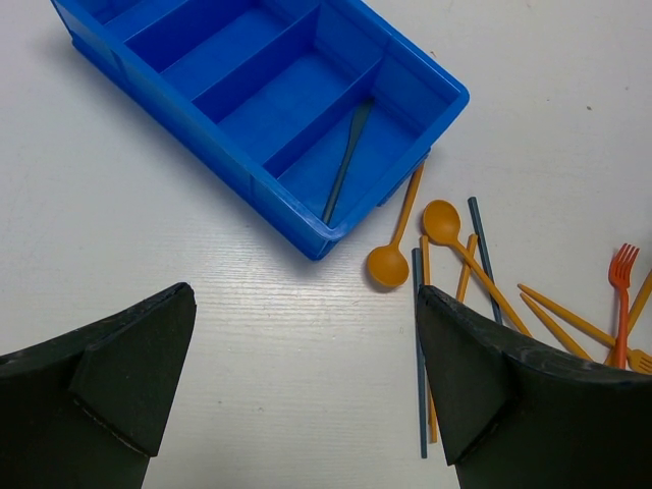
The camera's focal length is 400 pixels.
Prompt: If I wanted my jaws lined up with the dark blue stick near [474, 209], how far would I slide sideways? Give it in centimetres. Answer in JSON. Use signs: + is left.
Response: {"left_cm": -16.6}

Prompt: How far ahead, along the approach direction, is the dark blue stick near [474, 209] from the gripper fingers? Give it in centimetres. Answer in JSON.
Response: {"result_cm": 21.4}

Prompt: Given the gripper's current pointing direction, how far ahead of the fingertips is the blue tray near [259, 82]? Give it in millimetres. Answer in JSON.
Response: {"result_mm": 302}

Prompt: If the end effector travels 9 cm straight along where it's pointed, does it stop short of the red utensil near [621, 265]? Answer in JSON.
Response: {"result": true}

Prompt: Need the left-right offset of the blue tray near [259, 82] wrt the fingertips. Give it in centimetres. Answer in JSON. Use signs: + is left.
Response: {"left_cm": 5.6}

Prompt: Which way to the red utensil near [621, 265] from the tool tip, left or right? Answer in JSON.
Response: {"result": "right"}

